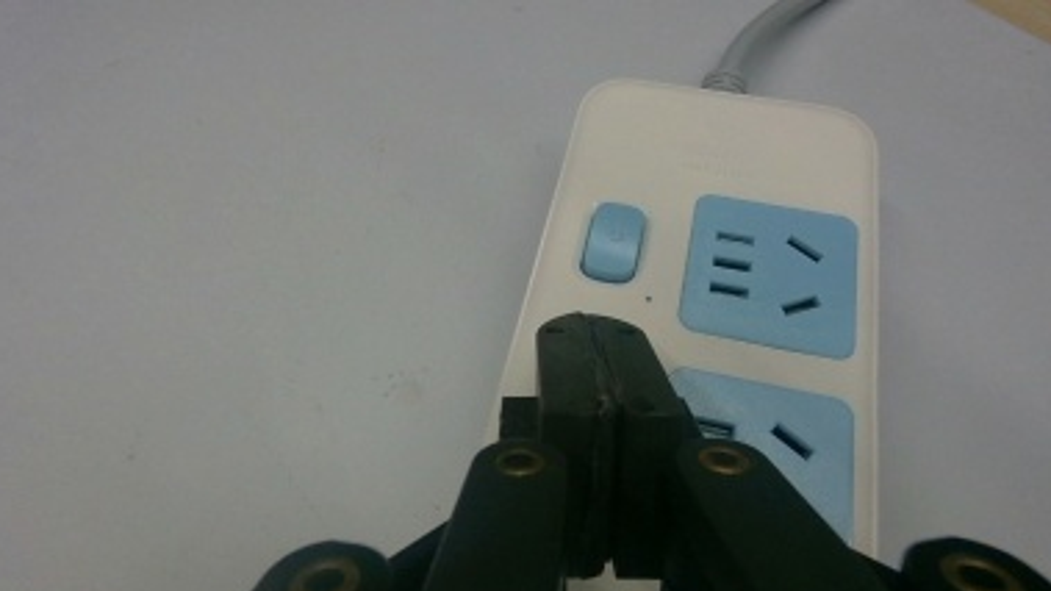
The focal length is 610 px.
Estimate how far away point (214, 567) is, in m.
0.13
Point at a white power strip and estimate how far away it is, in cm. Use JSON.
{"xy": [777, 178], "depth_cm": 13.3}
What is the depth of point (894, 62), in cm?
18.6
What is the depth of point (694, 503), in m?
0.06
